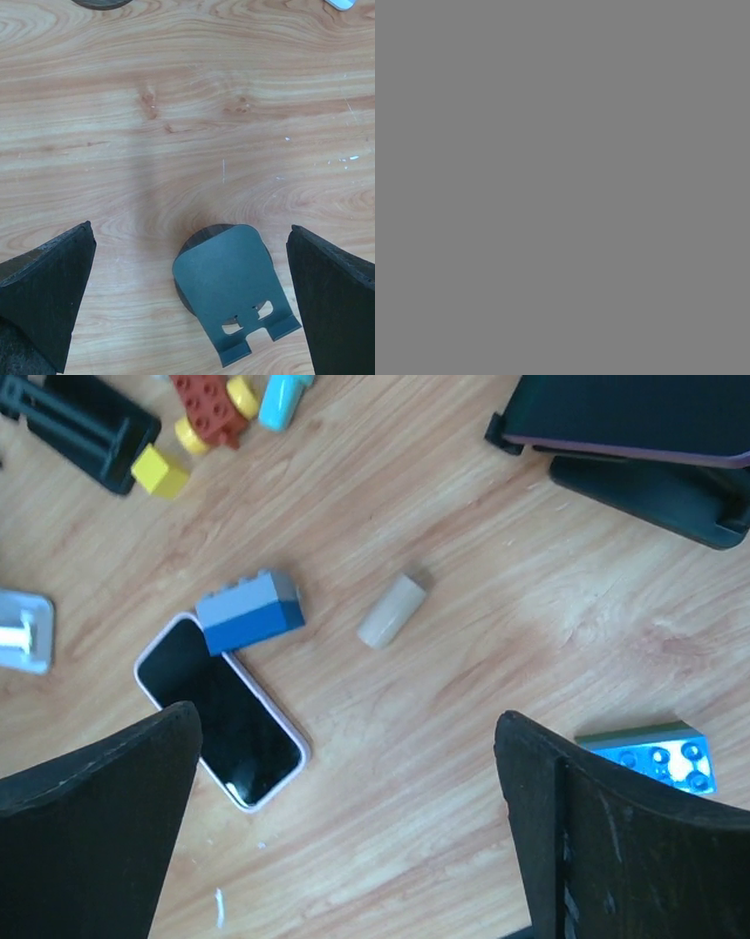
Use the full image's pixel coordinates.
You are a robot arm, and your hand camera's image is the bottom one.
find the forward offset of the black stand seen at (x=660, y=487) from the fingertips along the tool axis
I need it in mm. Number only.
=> 177
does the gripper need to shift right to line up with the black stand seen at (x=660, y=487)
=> Yes
